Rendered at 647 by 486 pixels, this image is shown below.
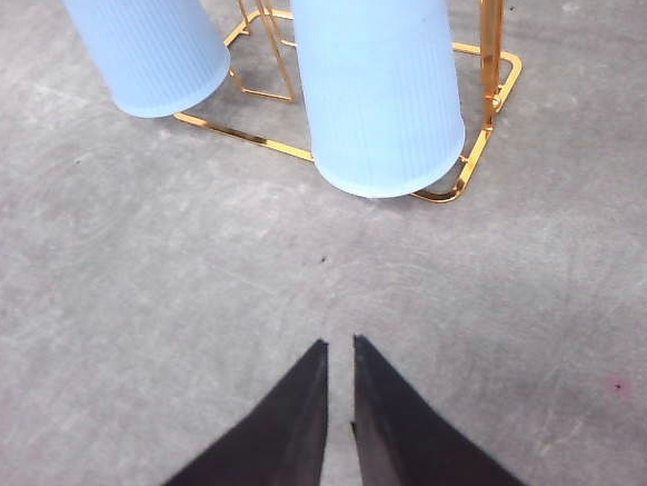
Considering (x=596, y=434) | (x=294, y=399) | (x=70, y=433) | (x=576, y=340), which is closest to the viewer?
(x=294, y=399)

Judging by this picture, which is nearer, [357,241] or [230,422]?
[230,422]

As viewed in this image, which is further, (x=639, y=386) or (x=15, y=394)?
(x=15, y=394)

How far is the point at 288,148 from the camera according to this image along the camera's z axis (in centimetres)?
34.0

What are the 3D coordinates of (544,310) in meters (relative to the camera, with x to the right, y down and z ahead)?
(0.109, 0.034, 0.247)

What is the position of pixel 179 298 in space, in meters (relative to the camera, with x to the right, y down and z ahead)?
(-0.084, 0.033, 0.299)

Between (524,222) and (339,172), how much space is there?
4.21 inches

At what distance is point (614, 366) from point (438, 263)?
0.10 metres

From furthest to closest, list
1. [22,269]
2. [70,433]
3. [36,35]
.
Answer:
[36,35] > [22,269] > [70,433]

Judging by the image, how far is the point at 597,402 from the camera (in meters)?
0.22

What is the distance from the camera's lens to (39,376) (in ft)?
0.96

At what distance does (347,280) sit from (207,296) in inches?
3.27

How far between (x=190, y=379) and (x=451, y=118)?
0.19 meters

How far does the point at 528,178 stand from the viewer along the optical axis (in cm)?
28.7

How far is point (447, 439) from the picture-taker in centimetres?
7.9

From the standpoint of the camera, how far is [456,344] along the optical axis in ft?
0.81

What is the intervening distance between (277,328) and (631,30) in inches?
11.85

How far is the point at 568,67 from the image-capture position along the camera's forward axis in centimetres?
32.2

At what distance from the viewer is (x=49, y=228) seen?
0.35 metres

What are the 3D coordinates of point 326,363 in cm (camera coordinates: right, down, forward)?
(0.1, 2.8, 11.8)

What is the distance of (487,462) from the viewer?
7.3cm

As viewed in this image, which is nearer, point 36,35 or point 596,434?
point 596,434

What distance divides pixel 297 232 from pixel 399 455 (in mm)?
233
